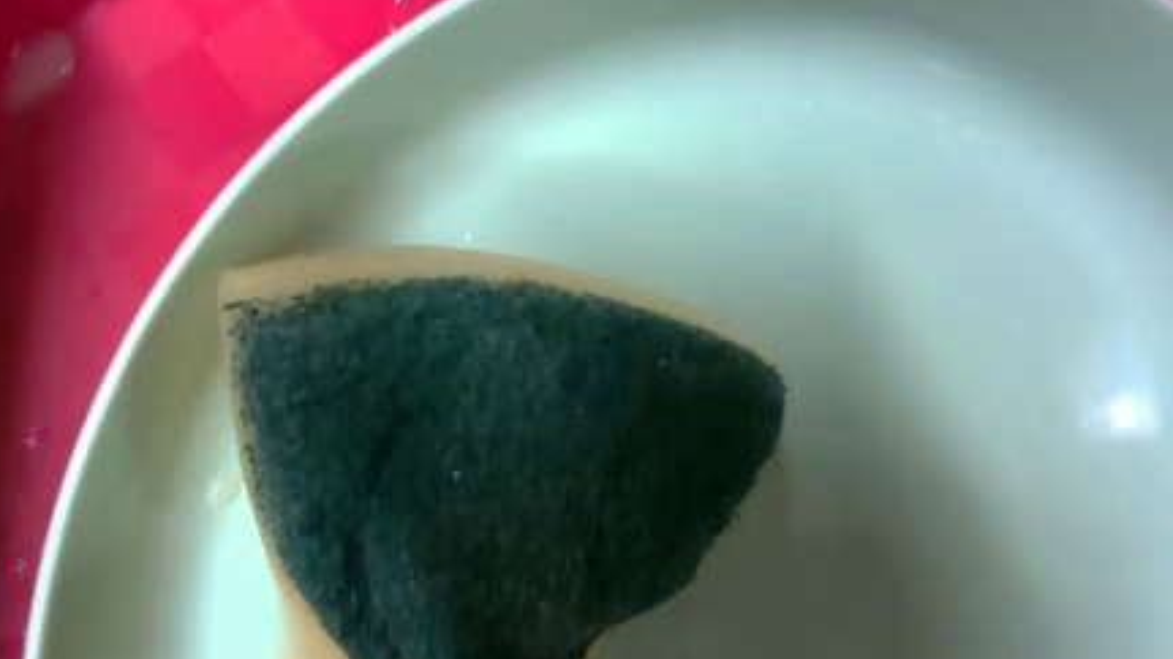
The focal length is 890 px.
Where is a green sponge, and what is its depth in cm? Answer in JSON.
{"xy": [523, 491], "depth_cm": 8.2}
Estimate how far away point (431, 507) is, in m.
0.08
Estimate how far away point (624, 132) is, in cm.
10.9
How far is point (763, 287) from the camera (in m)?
0.12
